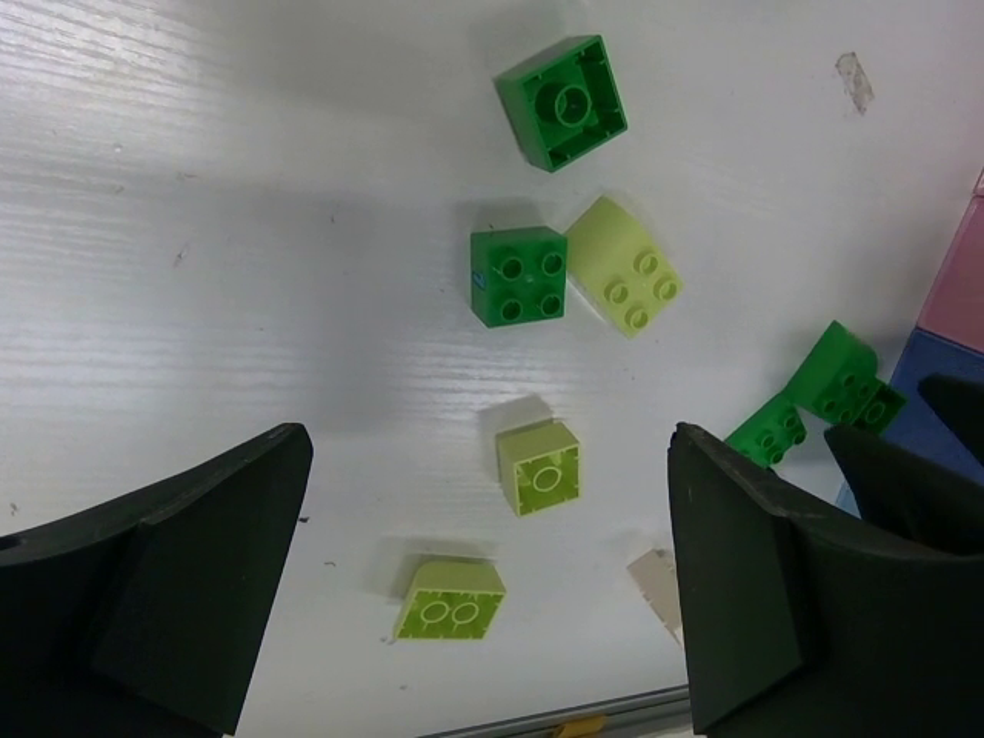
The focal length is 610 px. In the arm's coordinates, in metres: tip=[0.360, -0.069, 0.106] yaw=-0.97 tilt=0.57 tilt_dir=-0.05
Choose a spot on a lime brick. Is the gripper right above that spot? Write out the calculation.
Lime brick: pixel (452, 603)
Where the gripper would land: (386, 320)
Offset right in the picture ~ 0.018 m
Offset up in the picture ~ -0.137 m
Picture right, in the arm's axes = (cos(yaw), sin(yaw)) = (cos(-0.97), sin(-0.97)) = (0.565, -0.825)
Picture up, in the arm's axes = (-sin(yaw), cos(yaw)) = (0.825, 0.565)
Move = offset right * picture right + offset up * picture up = 0.018 * (0.565, -0.825) + (-0.137) * (0.825, 0.565) = (-0.103, -0.092) m
Target = tip + move = (0.360, -0.069) + (-0.103, -0.092) = (0.257, -0.161) m
Length of the move = sqrt((-0.103)**2 + (-0.092)**2) = 0.138 m
Lined up (within 0.02 m)? 0.138 >= 0.02, so no
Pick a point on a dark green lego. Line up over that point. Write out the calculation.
Dark green lego: pixel (561, 100)
Where the gripper would land: (386, 320)
Offset right in the picture ~ 0.062 m
Offset up in the picture ~ 0.076 m
Picture right, in the arm's axes = (cos(yaw), sin(yaw)) = (cos(-0.97), sin(-0.97)) = (0.565, -0.825)
Picture up, in the arm's axes = (-sin(yaw), cos(yaw)) = (0.825, 0.565)
Move = offset right * picture right + offset up * picture up = 0.062 * (0.565, -0.825) + 0.076 * (0.825, 0.565) = (0.098, -0.008) m
Target = tip + move = (0.360, -0.069) + (0.098, -0.008) = (0.458, -0.077) m
Length of the move = sqrt(0.098**2 + (-0.008)**2) = 0.098 m
Lined up already (within 0.02 m)? 0.098 >= 0.02, so no
